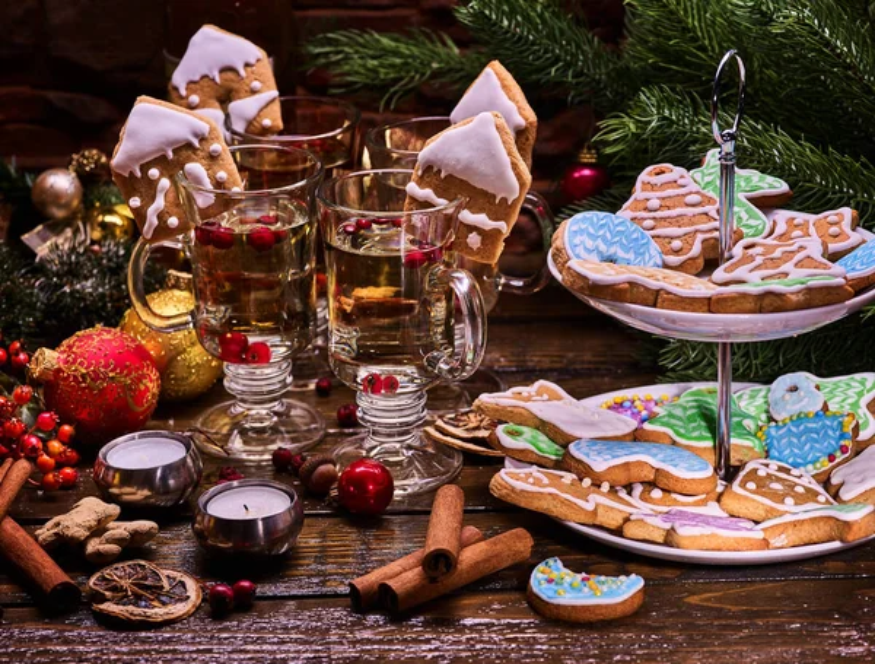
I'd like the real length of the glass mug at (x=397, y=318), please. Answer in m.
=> 0.148 meters.
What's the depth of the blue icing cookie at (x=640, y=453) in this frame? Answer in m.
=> 0.860 meters.
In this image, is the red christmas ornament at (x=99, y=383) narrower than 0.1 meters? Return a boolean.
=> True
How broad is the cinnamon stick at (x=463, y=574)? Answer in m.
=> 0.013 meters.
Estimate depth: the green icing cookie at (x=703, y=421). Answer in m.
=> 0.901 meters.
